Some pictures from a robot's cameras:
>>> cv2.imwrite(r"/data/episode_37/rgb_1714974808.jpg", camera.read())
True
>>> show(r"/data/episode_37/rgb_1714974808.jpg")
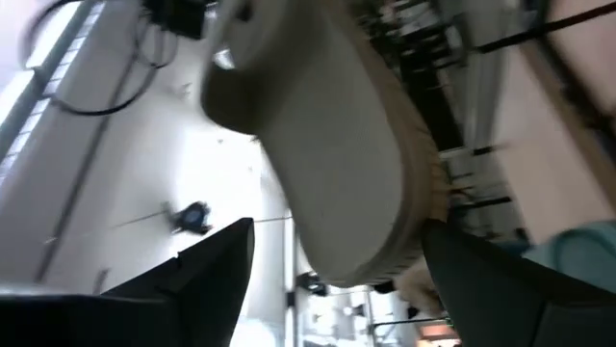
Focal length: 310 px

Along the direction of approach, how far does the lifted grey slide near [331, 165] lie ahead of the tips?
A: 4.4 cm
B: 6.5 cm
A
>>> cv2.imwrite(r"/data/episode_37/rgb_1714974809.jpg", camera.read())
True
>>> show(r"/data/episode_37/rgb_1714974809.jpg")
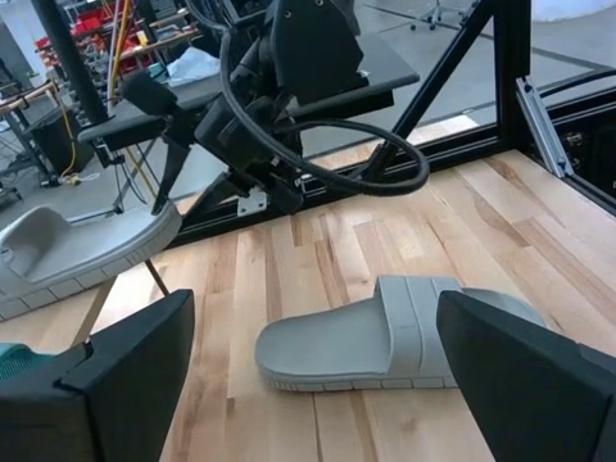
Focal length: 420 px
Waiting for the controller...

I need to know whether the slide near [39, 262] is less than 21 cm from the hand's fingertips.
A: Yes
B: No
B
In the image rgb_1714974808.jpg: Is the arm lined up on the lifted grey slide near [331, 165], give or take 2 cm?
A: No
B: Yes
B
